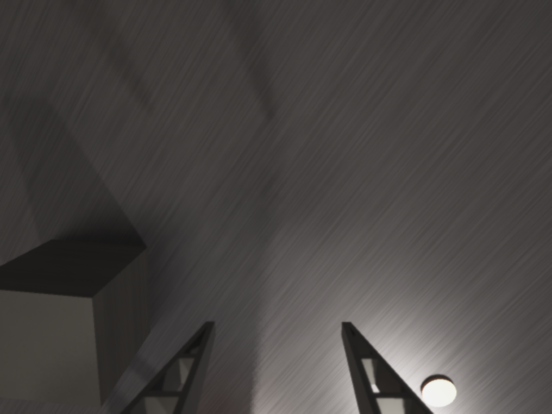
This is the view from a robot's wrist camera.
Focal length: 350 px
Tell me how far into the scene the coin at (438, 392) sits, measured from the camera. It's 20.6 cm away.
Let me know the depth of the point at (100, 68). 17.0 cm from the camera.
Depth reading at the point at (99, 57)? 16.9 cm or so.
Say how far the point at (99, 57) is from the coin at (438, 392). Around 26.1 cm.
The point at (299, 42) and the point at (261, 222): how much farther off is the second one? by 2.4 cm
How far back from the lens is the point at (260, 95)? I'd estimate 16.9 cm.
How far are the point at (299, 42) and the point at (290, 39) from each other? About 0.5 cm apart.
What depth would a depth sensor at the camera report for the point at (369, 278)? Estimated at 19.2 cm.
